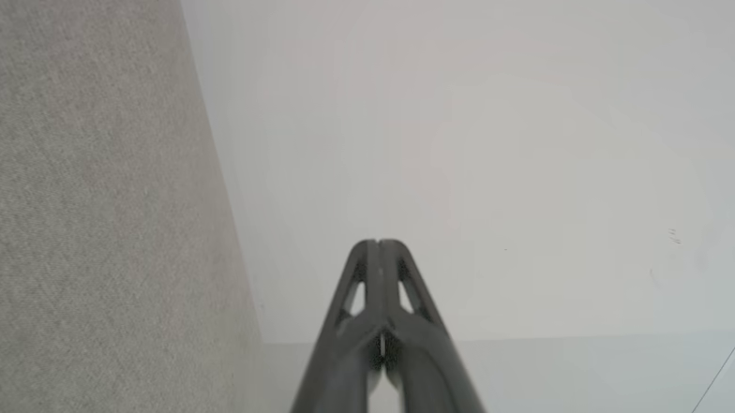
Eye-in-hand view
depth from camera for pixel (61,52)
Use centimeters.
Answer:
Pixel (61,52) sits about 20.6 cm away.
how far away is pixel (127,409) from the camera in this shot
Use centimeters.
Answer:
Its depth is about 25.8 cm.
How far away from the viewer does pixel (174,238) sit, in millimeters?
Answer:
Its depth is about 320 mm.
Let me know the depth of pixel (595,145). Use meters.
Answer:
About 0.571 m.
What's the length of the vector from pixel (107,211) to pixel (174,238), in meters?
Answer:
Best guess: 0.081 m.
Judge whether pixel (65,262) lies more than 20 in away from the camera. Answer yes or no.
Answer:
no
